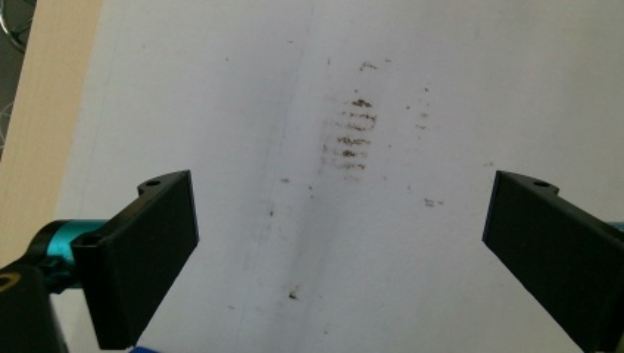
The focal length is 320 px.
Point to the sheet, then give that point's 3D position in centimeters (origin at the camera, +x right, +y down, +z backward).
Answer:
[221, 111], at (-8.2, -5.9, -29.0)

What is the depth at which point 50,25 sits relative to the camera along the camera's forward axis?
12.27 inches

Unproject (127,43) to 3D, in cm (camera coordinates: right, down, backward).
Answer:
(-17.5, -12.6, -29.9)

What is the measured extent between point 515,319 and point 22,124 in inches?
19.30

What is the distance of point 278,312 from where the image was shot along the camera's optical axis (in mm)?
282

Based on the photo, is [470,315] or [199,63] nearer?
[470,315]

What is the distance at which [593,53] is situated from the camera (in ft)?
0.850

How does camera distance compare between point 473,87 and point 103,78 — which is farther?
point 103,78

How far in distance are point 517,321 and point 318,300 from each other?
0.165 m

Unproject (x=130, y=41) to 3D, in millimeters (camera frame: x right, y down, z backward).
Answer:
(-172, -127, -299)

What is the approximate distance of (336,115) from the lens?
279mm

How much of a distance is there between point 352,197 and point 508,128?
0.465 feet

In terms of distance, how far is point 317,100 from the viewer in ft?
0.922

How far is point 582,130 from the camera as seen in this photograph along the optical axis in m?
0.259

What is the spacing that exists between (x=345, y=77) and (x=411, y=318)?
0.215 m

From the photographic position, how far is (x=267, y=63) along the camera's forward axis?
11.28 inches

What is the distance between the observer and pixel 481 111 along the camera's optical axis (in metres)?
0.267
